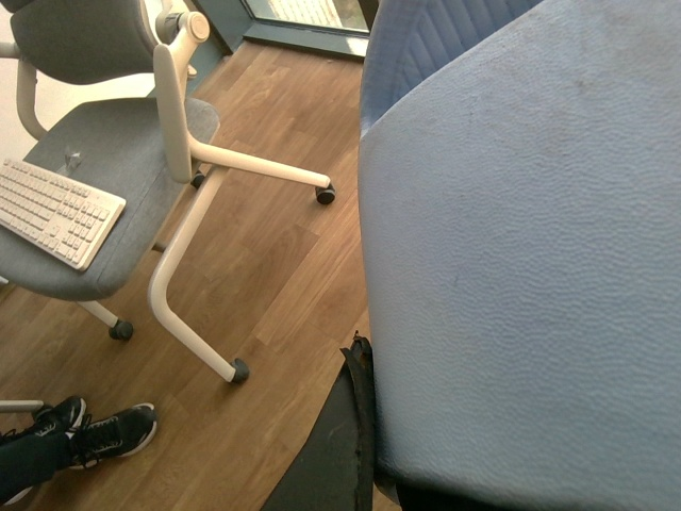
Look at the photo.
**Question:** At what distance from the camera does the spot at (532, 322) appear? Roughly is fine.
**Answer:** Maybe 6 centimeters.

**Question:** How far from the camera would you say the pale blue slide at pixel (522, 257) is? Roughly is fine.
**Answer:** Roughly 6 centimeters.

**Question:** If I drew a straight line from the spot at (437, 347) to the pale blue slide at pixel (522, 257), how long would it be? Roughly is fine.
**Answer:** About 2 centimeters apart.

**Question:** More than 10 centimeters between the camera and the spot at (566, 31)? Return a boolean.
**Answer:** False

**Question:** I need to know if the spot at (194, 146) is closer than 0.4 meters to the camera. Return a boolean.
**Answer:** False

